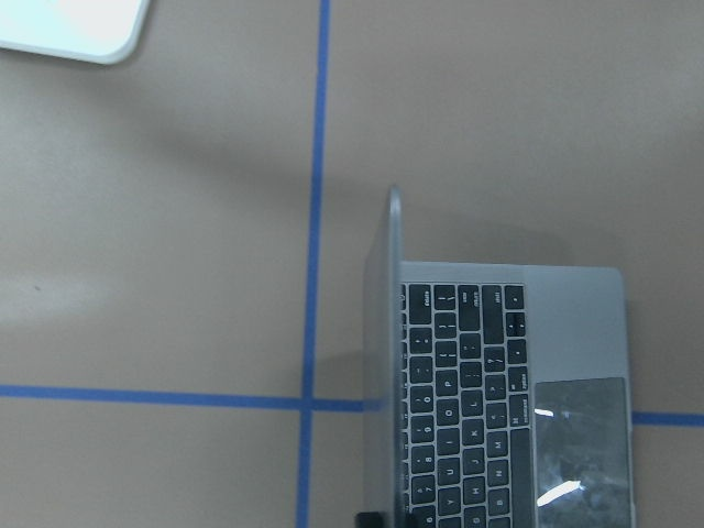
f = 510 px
Measured from the camera, pixel (107, 486) is 41.6 centimeters away.
The z-distance from the camera to pixel (117, 51) is 49.1 centimeters.
The camera sees pixel (554, 116) at a depth of 46.3 centimeters.
The distance of pixel (180, 119) from pixel (554, 116) is about 34.6 centimeters.
